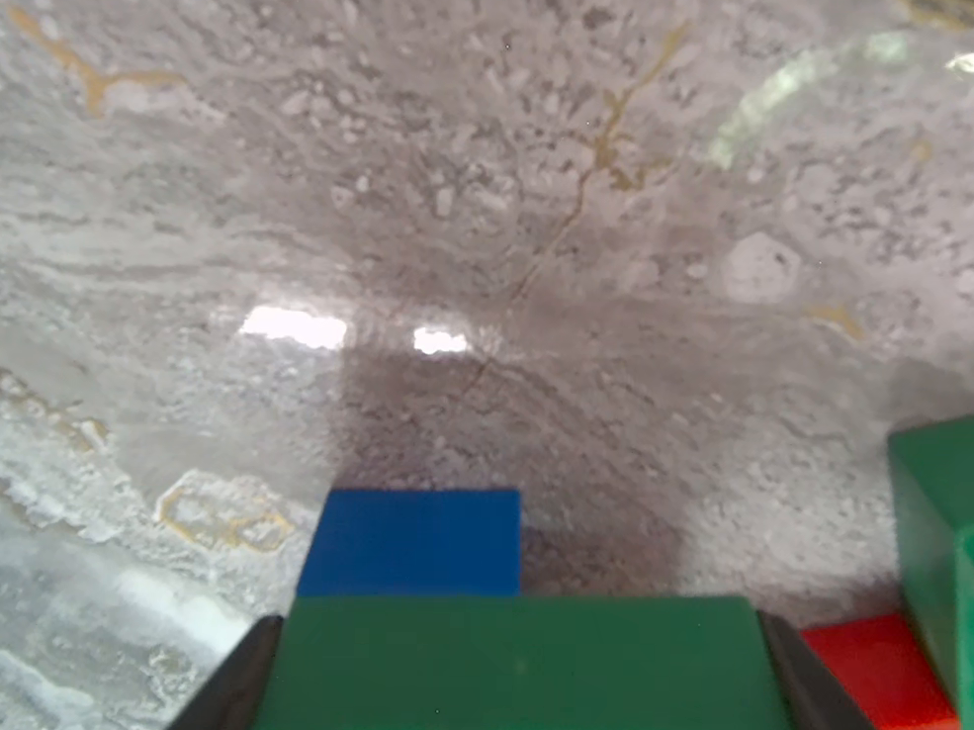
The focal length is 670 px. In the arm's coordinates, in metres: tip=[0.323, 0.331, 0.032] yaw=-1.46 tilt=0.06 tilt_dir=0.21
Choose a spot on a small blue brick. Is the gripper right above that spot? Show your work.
Small blue brick: pixel (411, 541)
Going straight down, the gripper lands at: (517, 656)
Gap right in the picture ≈ -0.016 m
Gap up in the picture ≈ 0.009 m
Picture right, in the arm's axes = (cos(yaw), sin(yaw)) = (cos(-1.46), sin(-1.46)) = (0.111, -0.994)
Picture up, in the arm's axes = (-sin(yaw), cos(yaw)) = (0.994, 0.111)
Move = gap right × picture right + gap up × picture up = -0.016 × (0.111, -0.994) + 0.009 × (0.994, 0.111) = (0.007, 0.017) m
New position = tip + move = (0.323, 0.331) + (0.007, 0.017) = (0.330, 0.348) m
Length of the move = √(0.007² + 0.017²) = 0.018 m
Lined up (within 0.02 m)? 0.018 < 0.02, so yes
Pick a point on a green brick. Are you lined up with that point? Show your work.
Green brick: pixel (518, 682)
Going straight down, the gripper lands at: (517, 656)
Gap right in the picture ≈ 0.000 m
Gap up in the picture ≈ 0.010 m, after correcting for the viewing angle (in raw pixels, the point is below the landing spot)
Picture right, in the arm's axes = (cos(yaw), sin(yaw)) = (cos(-1.46), sin(-1.46)) = (0.111, -0.994)
Picture up, in the arm's axes = (-sin(yaw), cos(yaw)) = (0.994, 0.111)
Move = gap right × picture right + gap up × picture up = 0.000 × (0.111, -0.994) + 0.010 × (0.994, 0.111) = (0.010, 0.001) m
New position = tip + move = (0.323, 0.331) + (0.010, 0.001) = (0.333, 0.332) m
Length of the move = √(0.010² + 0.001²) = 0.010 m
Lined up (within 0.02 m)? 0.010 < 0.02, so yes
